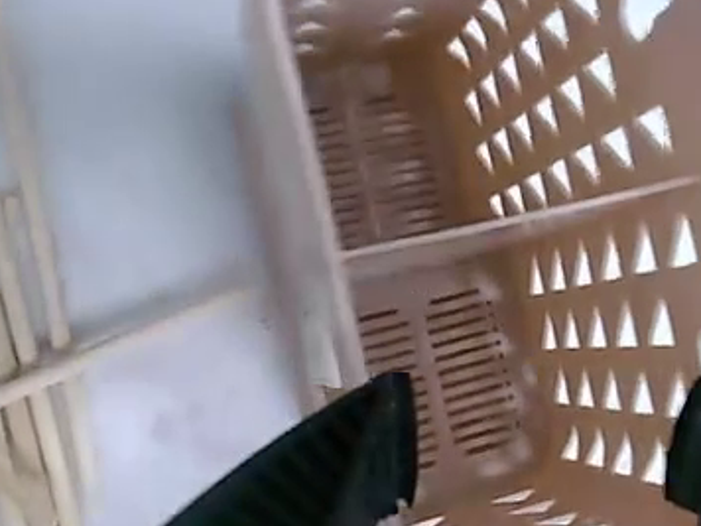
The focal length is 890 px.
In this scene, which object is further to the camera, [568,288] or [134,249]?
[134,249]

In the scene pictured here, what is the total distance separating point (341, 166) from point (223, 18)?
0.06 metres

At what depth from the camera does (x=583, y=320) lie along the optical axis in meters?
0.23

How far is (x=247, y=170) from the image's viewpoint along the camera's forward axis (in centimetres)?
28.1

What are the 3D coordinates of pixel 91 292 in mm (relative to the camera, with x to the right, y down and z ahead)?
(-75, 9, 273)

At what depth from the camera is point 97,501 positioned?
0.27 metres

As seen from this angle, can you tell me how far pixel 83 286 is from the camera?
0.27 meters

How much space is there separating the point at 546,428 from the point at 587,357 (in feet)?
0.15

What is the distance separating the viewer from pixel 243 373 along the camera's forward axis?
0.28 metres

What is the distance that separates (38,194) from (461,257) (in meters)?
0.12

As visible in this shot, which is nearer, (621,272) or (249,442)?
(621,272)

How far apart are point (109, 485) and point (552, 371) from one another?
5.24 inches

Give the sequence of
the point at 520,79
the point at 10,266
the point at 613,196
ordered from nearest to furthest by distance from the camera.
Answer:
1. the point at 613,196
2. the point at 520,79
3. the point at 10,266

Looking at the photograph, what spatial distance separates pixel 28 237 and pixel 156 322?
0.04 metres

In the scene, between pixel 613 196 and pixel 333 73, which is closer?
pixel 613 196

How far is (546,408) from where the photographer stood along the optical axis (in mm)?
269

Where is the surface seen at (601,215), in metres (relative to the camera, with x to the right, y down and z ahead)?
(0.059, -0.011, 0.204)

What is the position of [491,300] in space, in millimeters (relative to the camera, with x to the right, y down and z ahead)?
(44, 12, 278)

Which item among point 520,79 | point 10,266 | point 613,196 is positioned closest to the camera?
point 613,196

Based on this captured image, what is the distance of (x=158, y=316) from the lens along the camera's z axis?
0.901ft

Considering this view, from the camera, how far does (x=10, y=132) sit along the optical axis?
10.87 inches

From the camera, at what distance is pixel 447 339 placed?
0.28 metres

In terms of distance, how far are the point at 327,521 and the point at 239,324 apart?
0.578 feet
